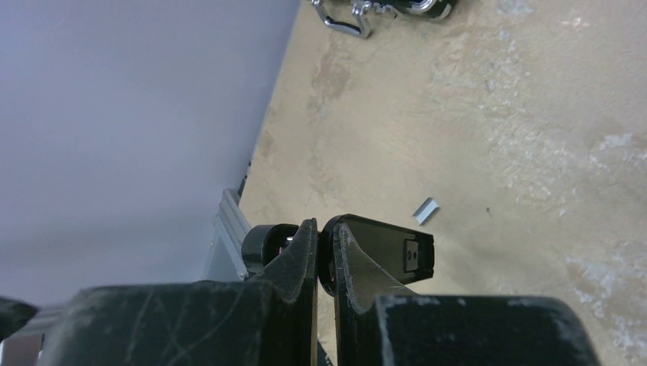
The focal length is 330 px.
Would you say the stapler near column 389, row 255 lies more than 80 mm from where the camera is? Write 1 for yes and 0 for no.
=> 1
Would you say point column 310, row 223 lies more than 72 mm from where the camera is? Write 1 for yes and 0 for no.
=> 1
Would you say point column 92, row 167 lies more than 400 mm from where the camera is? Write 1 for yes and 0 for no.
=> 1
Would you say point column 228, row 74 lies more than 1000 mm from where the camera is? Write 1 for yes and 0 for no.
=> 0
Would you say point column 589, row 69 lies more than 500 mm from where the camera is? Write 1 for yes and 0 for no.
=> 0
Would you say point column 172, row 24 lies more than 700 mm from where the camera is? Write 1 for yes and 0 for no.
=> 0
